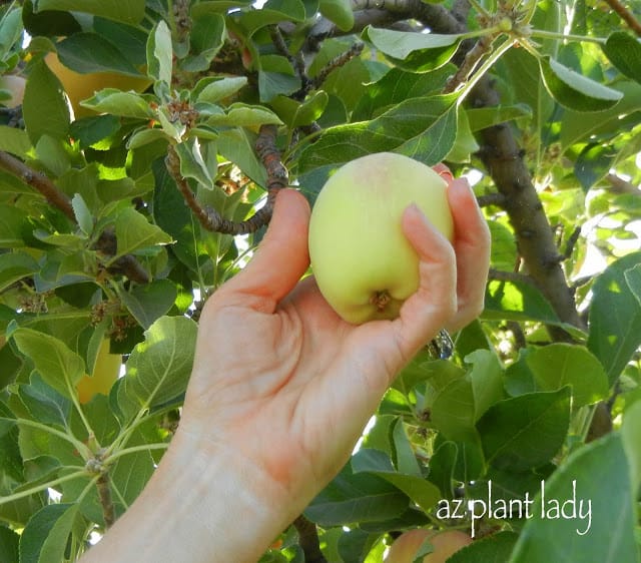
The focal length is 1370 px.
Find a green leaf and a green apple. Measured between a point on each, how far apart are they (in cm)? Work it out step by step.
Green leaf: pixel (390, 135), depth ≈ 63.4 cm
Green apple: pixel (372, 232), depth ≈ 56.3 cm
Offset in the image plane ≈ 4.9 cm
Depth offset = 63.4 - 56.3 = 7.1 cm
Total distance = √(offset in the image plane² + depth offset²) = √(4.9² + 7.1²) = 8.6 cm
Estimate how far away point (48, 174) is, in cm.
71.3
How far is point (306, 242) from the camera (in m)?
0.610
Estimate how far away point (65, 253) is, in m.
0.706
